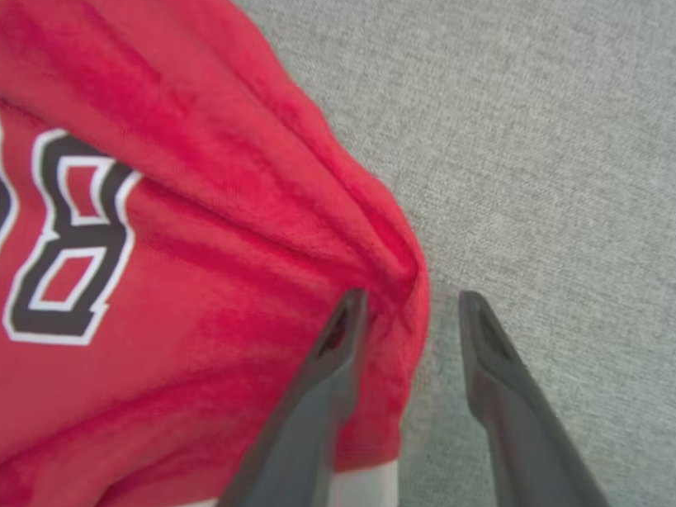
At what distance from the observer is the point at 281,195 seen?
105mm

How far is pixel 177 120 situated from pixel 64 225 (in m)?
0.040

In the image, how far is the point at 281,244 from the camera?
4.20 inches

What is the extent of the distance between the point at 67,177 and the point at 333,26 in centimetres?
7.9

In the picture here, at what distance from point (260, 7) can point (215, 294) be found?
8.1cm

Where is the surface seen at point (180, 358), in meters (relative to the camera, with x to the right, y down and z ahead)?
(-0.039, 0.026, 0.106)

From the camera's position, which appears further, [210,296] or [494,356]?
[210,296]

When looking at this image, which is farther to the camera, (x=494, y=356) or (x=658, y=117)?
(x=658, y=117)

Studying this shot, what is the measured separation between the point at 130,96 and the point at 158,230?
33 millimetres

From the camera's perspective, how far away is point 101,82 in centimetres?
10.5

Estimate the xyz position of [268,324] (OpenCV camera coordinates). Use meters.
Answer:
(-0.018, 0.019, 0.108)

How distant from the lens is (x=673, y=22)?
4.51 inches

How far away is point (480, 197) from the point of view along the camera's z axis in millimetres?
110

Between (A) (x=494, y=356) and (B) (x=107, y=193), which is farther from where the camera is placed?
(B) (x=107, y=193)

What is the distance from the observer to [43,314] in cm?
11.2

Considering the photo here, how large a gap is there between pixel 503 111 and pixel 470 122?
0.011 metres

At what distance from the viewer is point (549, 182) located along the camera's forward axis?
0.358 ft

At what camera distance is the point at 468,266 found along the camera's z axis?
108 millimetres

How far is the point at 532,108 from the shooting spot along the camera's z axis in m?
0.112

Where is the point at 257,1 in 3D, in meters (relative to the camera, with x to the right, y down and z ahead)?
(-0.022, -0.071, 0.118)

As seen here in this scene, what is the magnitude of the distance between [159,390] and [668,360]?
0.140m
